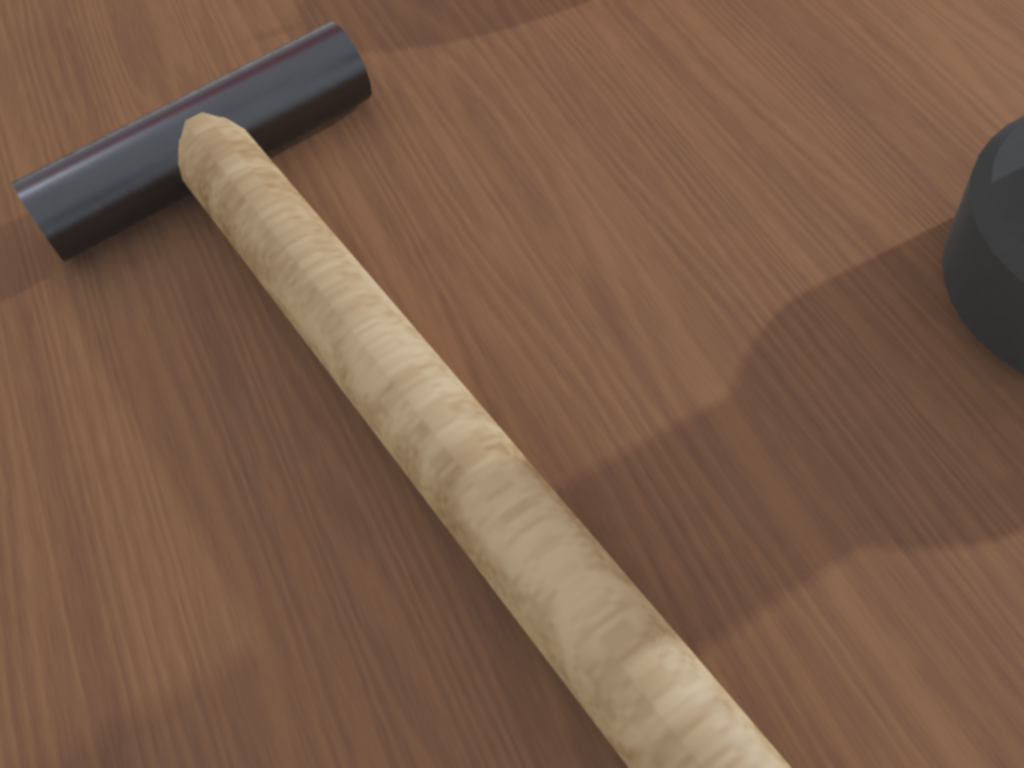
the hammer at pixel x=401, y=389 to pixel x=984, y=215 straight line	14.7 cm
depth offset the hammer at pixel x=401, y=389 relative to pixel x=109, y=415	-3.6 cm
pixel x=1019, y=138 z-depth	25.2 cm
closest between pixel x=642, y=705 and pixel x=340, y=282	Pixel x=642, y=705
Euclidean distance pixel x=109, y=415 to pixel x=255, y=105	10.5 cm
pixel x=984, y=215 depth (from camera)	24.2 cm
